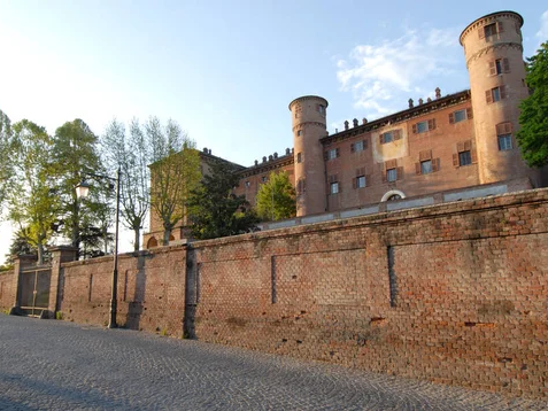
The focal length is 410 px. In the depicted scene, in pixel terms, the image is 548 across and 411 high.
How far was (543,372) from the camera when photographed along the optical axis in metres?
6.31

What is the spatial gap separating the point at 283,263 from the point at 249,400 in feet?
14.5

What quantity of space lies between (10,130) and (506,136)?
37621 mm

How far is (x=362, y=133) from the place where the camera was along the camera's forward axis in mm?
38349

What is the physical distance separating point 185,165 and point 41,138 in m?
11.7

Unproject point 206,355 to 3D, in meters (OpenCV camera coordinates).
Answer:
(-1.66, 3.67, 9.98)

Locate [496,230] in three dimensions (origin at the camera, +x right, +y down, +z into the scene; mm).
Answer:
(3841, 427, 7051)

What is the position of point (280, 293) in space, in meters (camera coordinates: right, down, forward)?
(0.17, 2.22, 10.33)

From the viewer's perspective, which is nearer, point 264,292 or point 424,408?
point 424,408

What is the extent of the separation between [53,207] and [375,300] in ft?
93.9

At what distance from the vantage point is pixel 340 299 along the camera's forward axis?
906 centimetres

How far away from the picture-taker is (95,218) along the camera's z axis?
31052 mm

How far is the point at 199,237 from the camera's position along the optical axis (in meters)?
24.9

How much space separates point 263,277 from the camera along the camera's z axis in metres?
10.8

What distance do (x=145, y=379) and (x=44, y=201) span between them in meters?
26.6

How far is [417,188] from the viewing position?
3405 cm

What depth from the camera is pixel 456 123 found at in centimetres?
3241

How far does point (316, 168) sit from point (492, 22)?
18.3 m

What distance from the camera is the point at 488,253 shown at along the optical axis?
7113 mm

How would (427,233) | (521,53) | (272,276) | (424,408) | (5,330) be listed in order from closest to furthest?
(424,408) → (427,233) → (272,276) → (5,330) → (521,53)

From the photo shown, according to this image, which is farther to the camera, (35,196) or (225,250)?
(35,196)

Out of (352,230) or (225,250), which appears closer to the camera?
(352,230)

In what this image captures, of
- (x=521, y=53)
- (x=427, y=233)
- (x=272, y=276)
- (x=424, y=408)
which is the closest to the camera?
(x=424, y=408)
